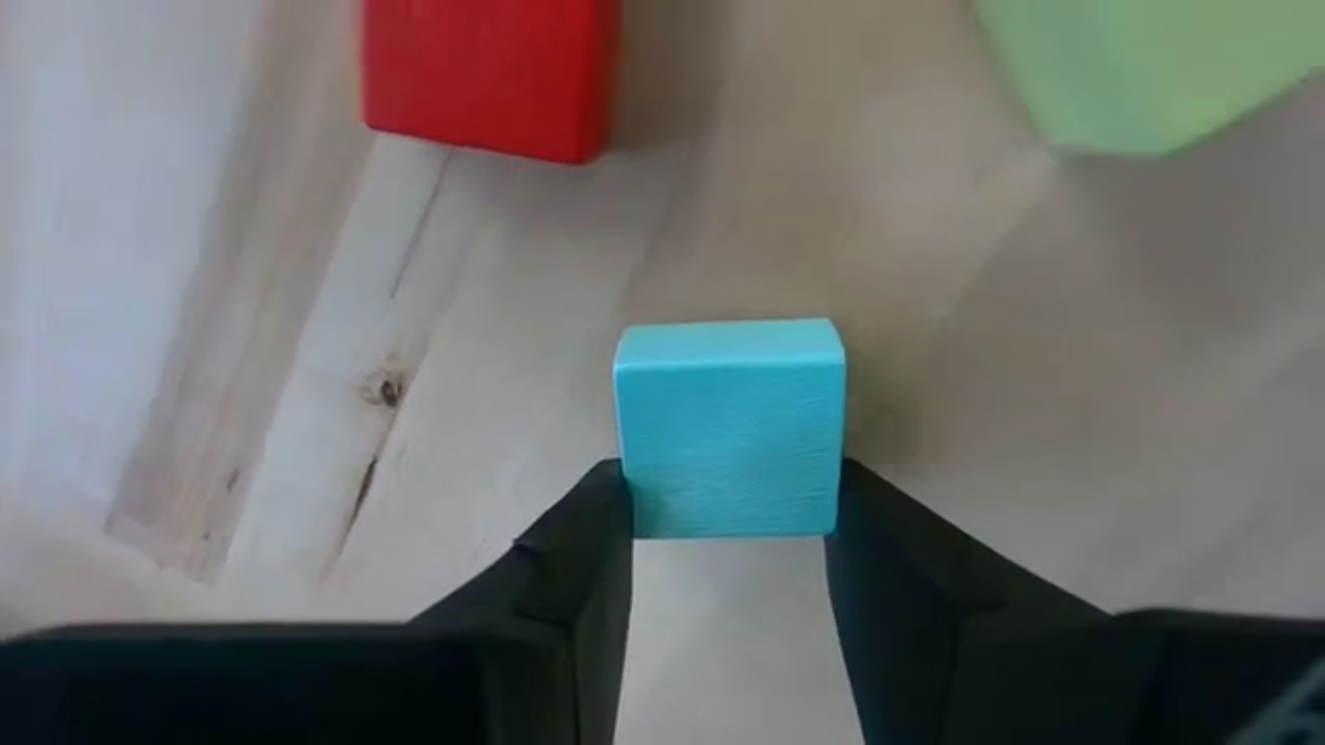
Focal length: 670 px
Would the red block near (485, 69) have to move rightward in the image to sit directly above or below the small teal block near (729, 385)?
yes
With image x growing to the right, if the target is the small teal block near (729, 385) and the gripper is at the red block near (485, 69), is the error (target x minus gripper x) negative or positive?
positive
